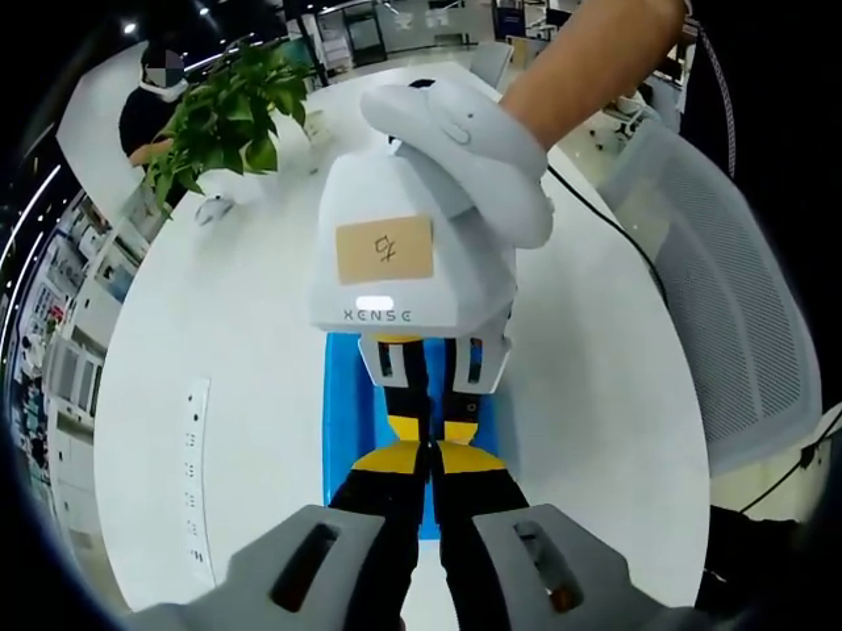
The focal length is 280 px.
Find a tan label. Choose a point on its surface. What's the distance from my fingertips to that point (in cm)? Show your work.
Where the fingertips would meet: pixel (434, 446), depth: about 11.6 cm
Tan label: pixel (387, 249), depth: about 6.6 cm
Forward = object depth - fingertip depth = 6.6 - 11.6 = -5.0 cm
Right of the fingertips: about -1.3 cm
Down from the fingertips: about -7.5 cm
Straight-line distance = sqrt(forward^2 + right^2 + down^2) = sqrt((-5.0)^2 + (-1.3)^2 + (-7.5)^2) = 9.1 cm
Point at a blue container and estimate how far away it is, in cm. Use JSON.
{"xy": [355, 423], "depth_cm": 22.2}
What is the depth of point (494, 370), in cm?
14.7
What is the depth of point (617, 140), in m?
1.662
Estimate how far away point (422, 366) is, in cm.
16.7
